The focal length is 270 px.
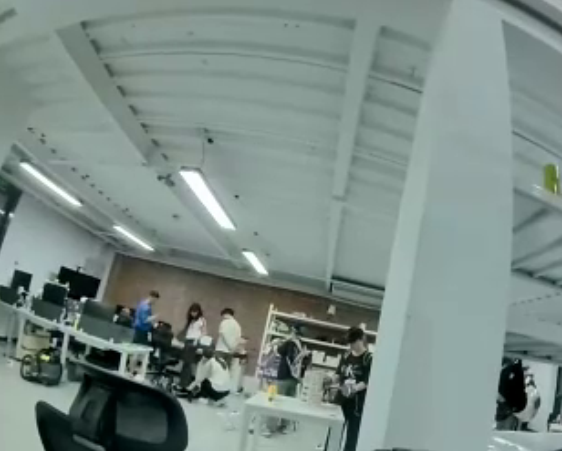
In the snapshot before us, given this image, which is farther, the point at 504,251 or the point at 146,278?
the point at 146,278

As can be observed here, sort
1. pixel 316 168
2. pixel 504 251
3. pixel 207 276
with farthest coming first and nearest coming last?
pixel 207 276 > pixel 316 168 > pixel 504 251

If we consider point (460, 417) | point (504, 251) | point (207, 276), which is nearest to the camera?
point (460, 417)

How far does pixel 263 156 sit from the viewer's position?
286.6 centimetres

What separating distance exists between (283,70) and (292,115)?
0.41 metres

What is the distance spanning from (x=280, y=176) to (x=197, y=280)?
283.7cm

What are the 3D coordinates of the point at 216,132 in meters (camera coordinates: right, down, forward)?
(-0.605, -0.847, 2.745)

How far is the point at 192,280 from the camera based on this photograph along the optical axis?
509.2 cm

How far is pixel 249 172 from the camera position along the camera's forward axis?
3.22m

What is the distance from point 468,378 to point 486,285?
0.19m

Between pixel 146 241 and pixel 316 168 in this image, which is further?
pixel 146 241

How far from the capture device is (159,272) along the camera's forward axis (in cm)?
527.4

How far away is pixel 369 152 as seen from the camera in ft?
7.58

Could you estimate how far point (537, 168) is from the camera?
1558 mm

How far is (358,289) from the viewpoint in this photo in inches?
165.47

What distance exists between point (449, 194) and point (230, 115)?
2.29 m

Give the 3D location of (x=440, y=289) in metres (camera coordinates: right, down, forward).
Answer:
(0.276, 0.103, 0.422)

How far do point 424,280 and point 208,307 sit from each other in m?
4.84

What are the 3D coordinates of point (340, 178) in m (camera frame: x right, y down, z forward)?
(0.499, -0.429, 2.499)

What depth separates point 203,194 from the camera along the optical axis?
2979 mm

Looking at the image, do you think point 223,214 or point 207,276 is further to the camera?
point 207,276

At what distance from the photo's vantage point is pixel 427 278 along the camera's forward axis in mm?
434

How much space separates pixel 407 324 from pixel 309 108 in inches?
79.57
